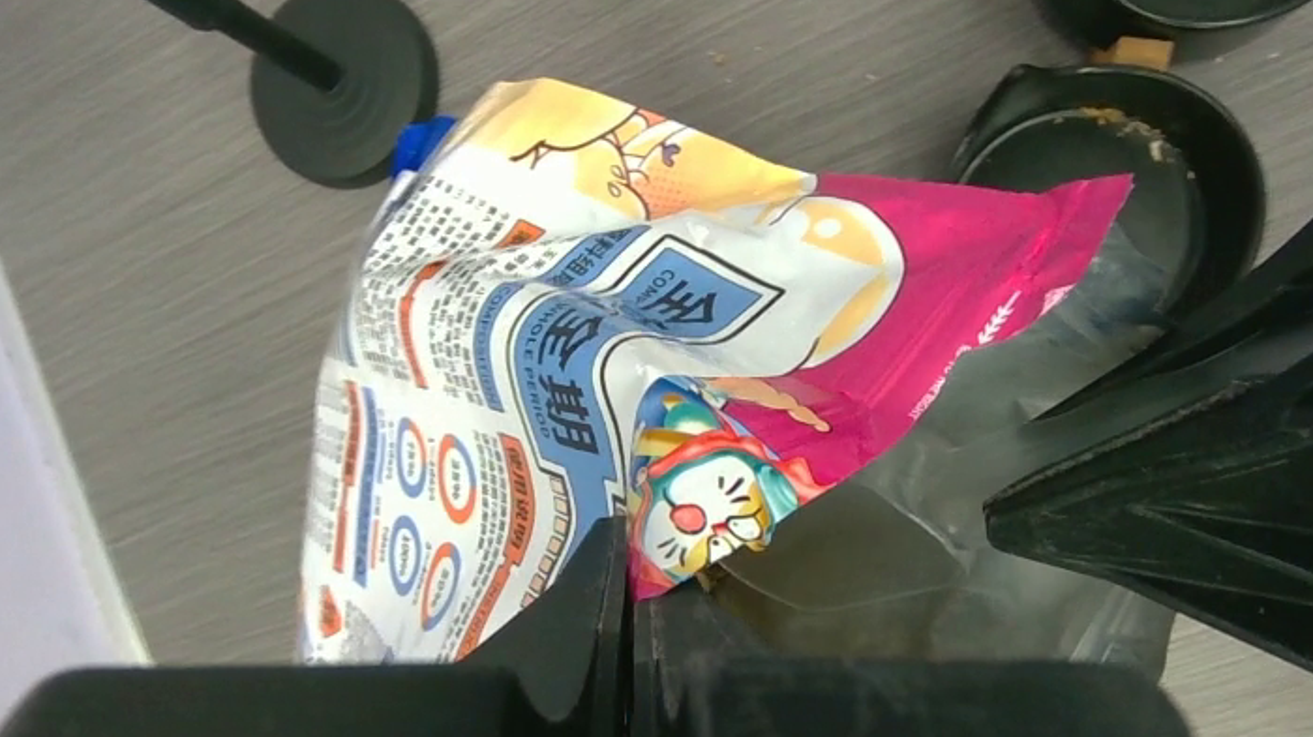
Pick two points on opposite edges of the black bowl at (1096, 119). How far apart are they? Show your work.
Physical size ≈ 12.4 cm
Edges: (999, 85), (1257, 248)
Size in pixels = √((1257 − 999)² + (248 − 85)²) = 305 px
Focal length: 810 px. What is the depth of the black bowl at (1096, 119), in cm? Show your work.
Distance = focal length × physical size ÷ size in pixels = 810 × 12.4 ÷ 305 = 32.9 cm
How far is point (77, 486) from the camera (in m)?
0.512
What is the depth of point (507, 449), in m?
0.158
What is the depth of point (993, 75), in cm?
38.6
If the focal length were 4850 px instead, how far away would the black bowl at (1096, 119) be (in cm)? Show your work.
Distance = focal length × physical size ÷ size in pixels = 4850 × 12.4 ÷ 305 = 197.2 cm
